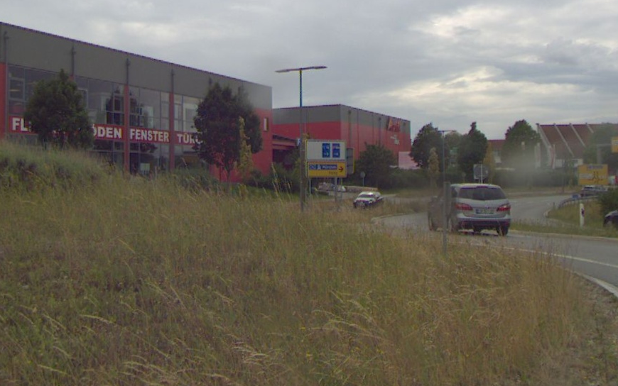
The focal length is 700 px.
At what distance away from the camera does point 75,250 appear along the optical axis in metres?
6.26

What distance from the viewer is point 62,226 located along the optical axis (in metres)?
7.24

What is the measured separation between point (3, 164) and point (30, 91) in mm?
33812

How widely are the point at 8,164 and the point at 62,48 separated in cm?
4376

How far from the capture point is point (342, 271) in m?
8.02

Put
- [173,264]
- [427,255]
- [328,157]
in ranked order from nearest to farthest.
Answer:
[173,264] < [427,255] < [328,157]

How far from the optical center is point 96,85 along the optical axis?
66.1 metres

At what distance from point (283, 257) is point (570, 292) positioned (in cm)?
303

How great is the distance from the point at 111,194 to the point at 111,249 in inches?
183

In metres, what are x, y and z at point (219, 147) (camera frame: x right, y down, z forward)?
(-7.89, -3.83, 60.70)

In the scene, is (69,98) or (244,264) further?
(69,98)

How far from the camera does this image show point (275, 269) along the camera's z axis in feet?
23.6

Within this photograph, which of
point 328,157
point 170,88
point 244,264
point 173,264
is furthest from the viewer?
point 170,88

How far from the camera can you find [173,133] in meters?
63.6

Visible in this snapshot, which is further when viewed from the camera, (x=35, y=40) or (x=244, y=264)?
(x=35, y=40)

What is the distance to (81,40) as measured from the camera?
169ft

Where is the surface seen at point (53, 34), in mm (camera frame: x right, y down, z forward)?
(-18755, -11203, 48853)

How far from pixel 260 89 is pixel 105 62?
27220mm

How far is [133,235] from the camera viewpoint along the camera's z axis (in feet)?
22.6

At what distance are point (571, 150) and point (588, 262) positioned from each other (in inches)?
2736

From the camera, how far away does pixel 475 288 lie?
8321 mm

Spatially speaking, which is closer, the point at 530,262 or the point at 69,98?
the point at 530,262

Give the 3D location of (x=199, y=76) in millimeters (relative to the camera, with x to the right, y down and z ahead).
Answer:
(-10779, -11077, 67775)
